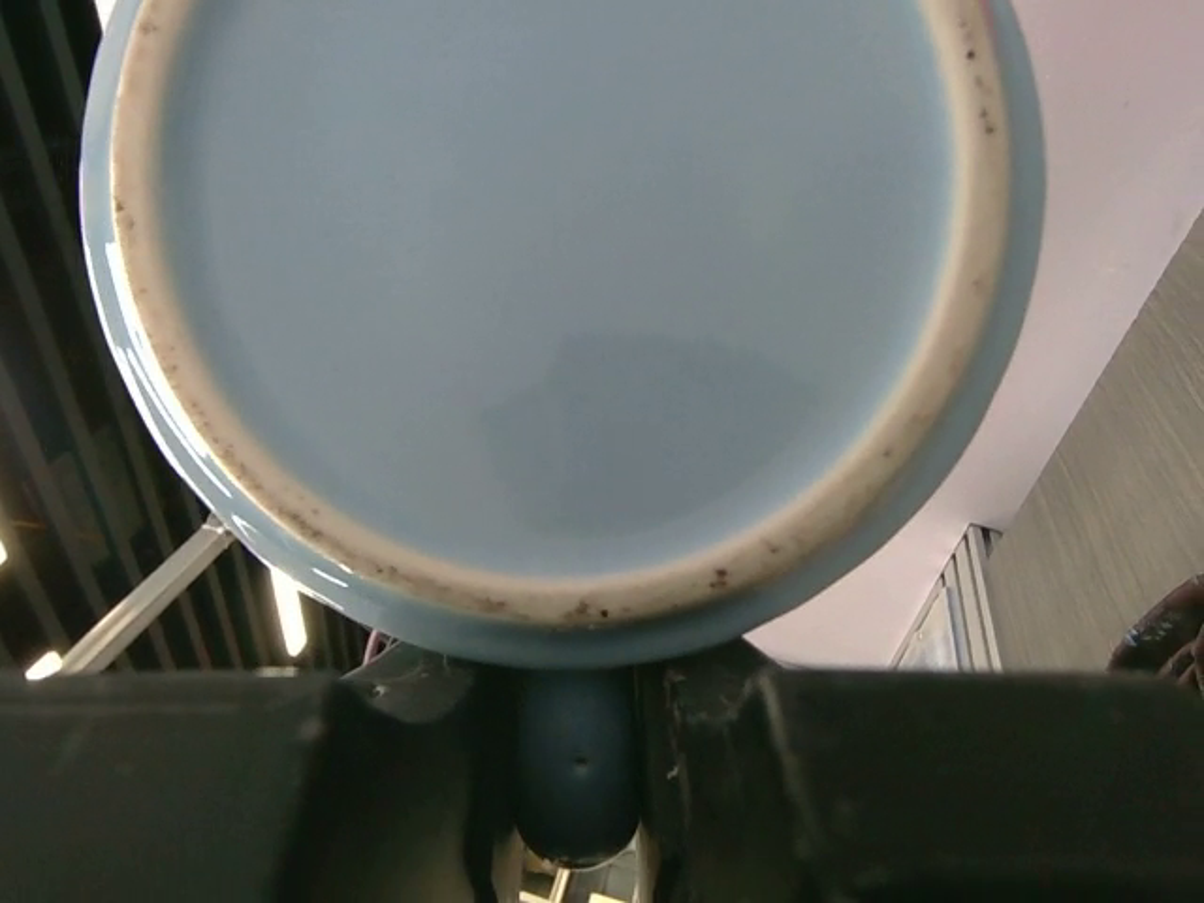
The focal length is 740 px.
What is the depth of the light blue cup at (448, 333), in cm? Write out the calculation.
Real span ≈ 9.7 cm
Edges: (106, 333), (1016, 333)
Span in pixels = 1016 - 106 = 910 px
Depth = focal length × real span / span in pixels = 740 × 9.7 / 910 = 7.9 cm
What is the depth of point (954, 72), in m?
0.076
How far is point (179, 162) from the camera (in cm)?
7.7
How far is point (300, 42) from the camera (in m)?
0.078
